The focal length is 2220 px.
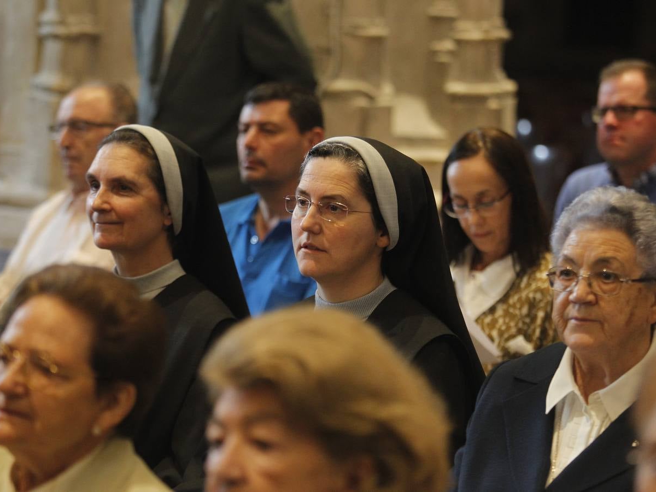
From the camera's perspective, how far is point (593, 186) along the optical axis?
31.5 ft

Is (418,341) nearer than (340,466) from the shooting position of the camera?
No

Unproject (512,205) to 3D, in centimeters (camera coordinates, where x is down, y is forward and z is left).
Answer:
(-15, 794, -66)

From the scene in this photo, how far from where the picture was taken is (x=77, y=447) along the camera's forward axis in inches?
174

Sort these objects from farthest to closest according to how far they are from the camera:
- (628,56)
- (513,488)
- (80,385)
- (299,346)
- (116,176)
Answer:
(628,56) → (116,176) → (513,488) → (80,385) → (299,346)

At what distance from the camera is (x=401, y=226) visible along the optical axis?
6367 mm

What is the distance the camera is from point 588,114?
16.9 m

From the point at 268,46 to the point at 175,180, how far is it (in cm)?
418

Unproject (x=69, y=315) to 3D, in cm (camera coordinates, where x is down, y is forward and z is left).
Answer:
(14, 434, 51)

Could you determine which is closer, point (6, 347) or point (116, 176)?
point (6, 347)

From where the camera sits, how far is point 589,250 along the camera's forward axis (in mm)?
5597

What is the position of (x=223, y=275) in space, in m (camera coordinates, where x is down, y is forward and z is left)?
(0.09, 6.82, 0.32)

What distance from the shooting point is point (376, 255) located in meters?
6.41

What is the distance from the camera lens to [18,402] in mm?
4270

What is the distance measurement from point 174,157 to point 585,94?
13807 millimetres

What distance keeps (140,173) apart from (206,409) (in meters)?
1.29

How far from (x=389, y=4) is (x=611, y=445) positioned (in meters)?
7.26

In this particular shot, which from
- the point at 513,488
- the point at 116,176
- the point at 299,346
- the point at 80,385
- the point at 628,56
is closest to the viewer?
the point at 299,346

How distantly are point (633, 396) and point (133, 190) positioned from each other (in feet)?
6.93

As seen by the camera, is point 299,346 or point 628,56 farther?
point 628,56

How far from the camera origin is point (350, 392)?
3359mm

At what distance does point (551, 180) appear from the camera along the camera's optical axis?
14656mm

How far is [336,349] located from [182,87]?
25.4 ft
